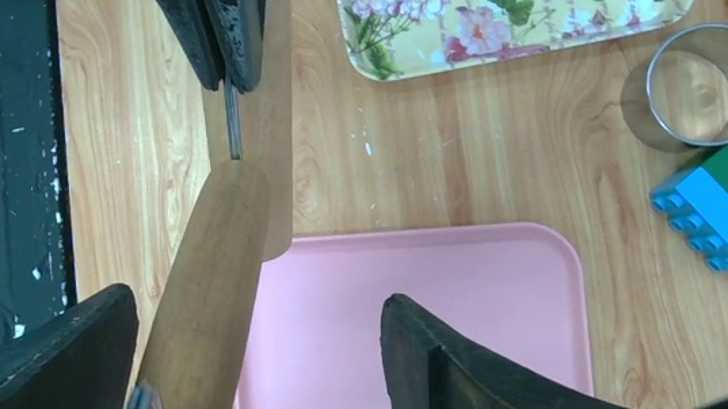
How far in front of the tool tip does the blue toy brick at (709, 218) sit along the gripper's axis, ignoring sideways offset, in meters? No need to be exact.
Approx. 0.14 meters.
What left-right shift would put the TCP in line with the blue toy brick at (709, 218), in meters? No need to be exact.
0.25 meters to the right.
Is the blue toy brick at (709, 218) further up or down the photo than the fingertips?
Up.
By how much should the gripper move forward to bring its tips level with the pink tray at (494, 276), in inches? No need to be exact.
Approx. 5 inches.
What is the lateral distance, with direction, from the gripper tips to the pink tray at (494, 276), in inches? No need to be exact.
6 inches to the right.
